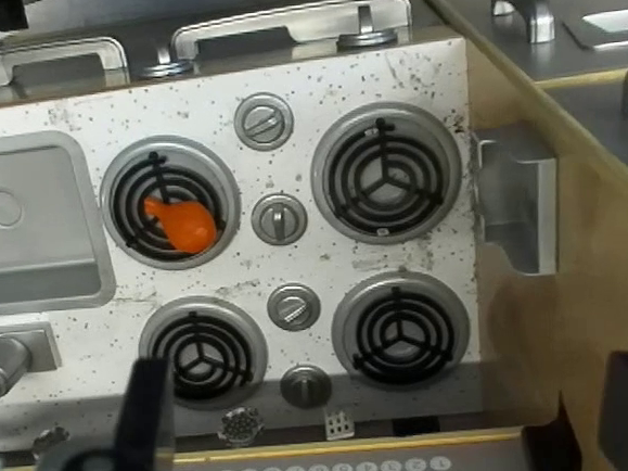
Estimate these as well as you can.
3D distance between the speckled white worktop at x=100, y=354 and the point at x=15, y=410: 126 millimeters
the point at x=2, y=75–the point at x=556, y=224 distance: 620 millimeters
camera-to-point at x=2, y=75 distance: 827 millimeters
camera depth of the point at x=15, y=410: 831 millimeters
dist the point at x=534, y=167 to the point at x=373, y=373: 414 millimeters
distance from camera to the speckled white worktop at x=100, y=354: 802 millimeters
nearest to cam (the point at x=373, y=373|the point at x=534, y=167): The point at x=534, y=167
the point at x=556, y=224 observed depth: 438 millimeters
